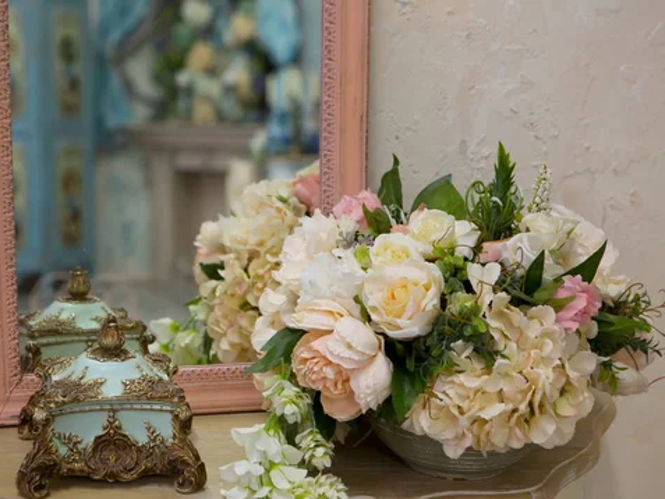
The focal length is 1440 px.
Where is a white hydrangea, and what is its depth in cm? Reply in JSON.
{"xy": [509, 386], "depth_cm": 132.9}
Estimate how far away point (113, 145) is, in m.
1.57
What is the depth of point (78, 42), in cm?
154.6
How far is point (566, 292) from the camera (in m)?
1.36
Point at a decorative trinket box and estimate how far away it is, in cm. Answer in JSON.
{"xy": [109, 418], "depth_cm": 139.1}
